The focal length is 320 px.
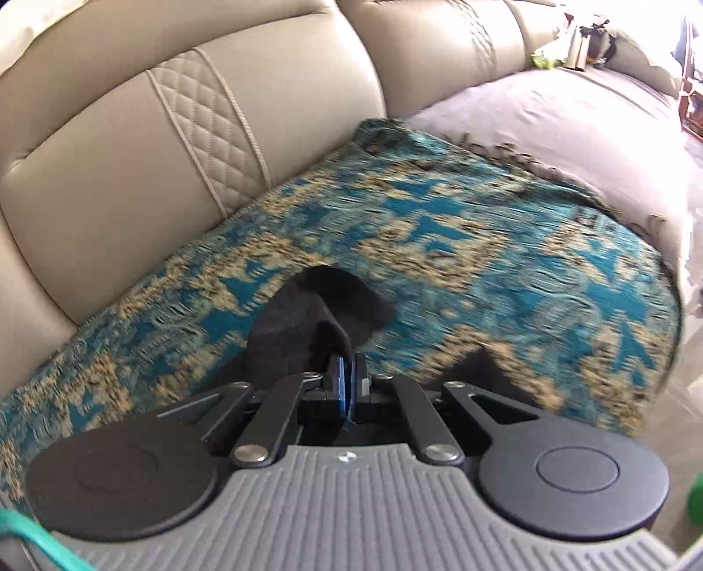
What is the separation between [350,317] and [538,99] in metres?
0.62

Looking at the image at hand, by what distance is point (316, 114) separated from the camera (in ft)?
1.45

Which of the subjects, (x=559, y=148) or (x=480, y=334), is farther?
(x=559, y=148)

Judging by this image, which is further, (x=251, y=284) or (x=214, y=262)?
(x=214, y=262)

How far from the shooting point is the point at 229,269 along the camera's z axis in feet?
1.03

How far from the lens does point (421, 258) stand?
0.927ft

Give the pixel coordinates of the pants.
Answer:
(307,316)

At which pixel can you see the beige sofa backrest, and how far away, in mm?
(154, 145), 328 mm

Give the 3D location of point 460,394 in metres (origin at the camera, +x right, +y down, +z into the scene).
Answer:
(0.031, 0.031, 0.081)

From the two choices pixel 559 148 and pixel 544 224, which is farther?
pixel 559 148

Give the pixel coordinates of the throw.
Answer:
[483,245]

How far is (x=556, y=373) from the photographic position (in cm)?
19.4

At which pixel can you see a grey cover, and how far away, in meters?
[571, 114], 0.459 meters

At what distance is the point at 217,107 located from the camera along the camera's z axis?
35.5cm

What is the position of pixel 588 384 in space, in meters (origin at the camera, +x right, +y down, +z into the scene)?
(0.175, 0.075, 0.183)

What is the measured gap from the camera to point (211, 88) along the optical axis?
344 millimetres

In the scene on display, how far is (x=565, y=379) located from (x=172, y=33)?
0.57 m

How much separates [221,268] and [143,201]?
153 millimetres

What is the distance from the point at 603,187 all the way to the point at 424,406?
1.448 ft

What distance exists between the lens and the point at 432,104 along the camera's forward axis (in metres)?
0.58

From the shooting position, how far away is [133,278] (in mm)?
374
